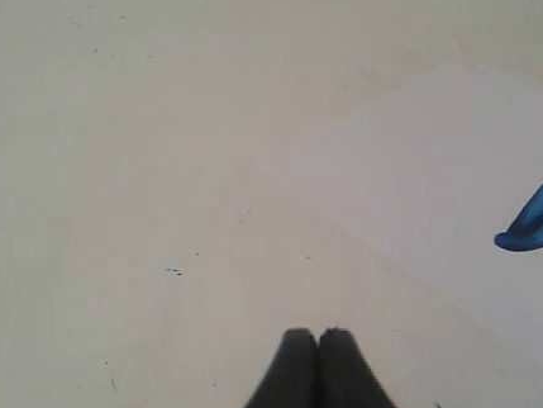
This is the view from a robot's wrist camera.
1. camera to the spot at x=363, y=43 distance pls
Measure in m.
Roughly 0.524 meters from the viewpoint.
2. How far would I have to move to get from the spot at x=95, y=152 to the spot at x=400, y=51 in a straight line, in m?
It's about 0.259 meters.
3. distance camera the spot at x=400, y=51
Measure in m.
Estimated at 0.512 meters.
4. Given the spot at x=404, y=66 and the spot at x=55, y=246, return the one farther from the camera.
It would be the spot at x=404, y=66.
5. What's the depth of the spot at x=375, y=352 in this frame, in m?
That's 0.283 meters.
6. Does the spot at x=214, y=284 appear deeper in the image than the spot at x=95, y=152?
No.
